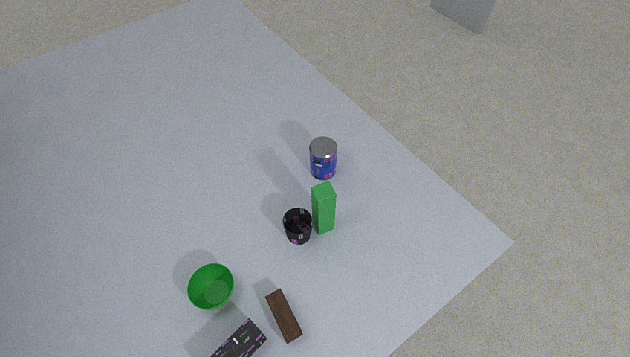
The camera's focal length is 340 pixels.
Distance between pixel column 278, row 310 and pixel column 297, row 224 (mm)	225 mm
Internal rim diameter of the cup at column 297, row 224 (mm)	69 mm
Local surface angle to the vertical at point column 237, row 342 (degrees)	90 degrees
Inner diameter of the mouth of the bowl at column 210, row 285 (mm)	98 mm
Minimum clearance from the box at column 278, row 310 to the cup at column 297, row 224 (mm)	119 mm
